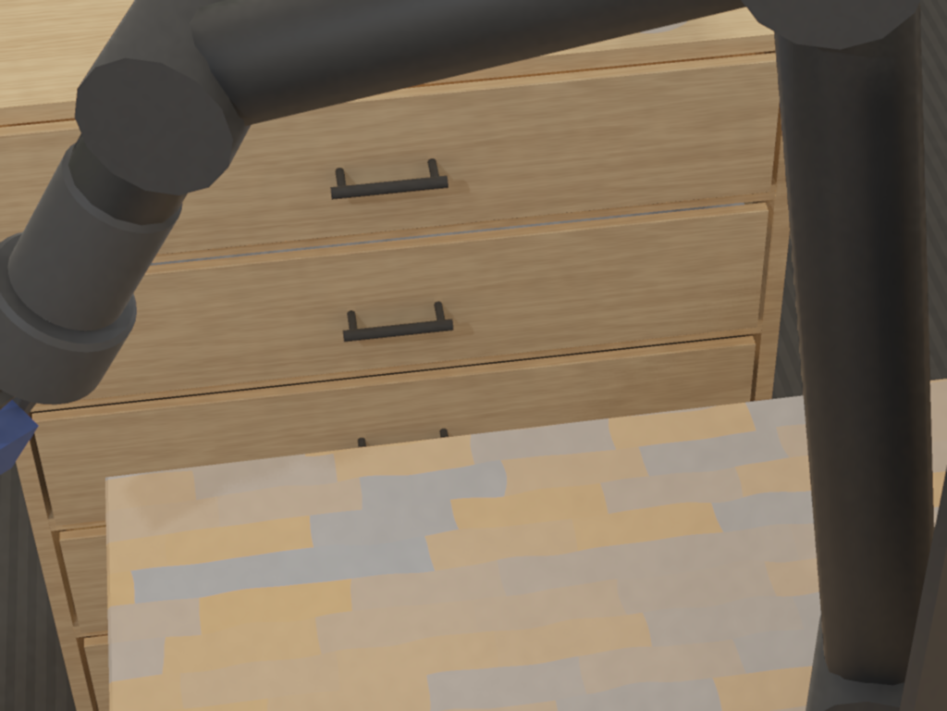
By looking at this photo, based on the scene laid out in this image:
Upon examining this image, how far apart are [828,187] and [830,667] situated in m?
0.313

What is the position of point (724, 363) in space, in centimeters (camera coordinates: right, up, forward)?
(24.4, -0.8, 201.5)

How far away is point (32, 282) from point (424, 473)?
1.300 feet

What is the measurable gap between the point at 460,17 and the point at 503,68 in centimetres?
93.1

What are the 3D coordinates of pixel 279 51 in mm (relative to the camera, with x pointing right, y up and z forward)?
(-82, 129, 879)

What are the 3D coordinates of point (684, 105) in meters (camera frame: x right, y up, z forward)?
(0.183, 0.217, 1.797)

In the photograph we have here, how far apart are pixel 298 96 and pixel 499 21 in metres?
0.108

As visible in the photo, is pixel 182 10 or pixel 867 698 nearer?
pixel 182 10

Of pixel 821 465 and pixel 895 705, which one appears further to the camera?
pixel 895 705

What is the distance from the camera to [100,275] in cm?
98.7

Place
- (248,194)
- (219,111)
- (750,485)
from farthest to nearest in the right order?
1. (248,194)
2. (750,485)
3. (219,111)

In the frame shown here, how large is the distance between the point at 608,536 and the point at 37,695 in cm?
121.4

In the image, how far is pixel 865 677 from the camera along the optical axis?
1029mm

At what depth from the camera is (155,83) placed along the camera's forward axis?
2.935 ft

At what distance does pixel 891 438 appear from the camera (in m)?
0.922

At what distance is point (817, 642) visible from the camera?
1.090m

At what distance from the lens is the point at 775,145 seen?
1.874 meters

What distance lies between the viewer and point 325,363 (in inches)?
76.53

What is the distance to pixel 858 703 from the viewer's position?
3.362ft

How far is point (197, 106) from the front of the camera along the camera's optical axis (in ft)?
2.945

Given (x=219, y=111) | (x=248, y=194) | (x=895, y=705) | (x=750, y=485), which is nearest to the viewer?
(x=219, y=111)

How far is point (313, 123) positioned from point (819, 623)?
80.4 centimetres
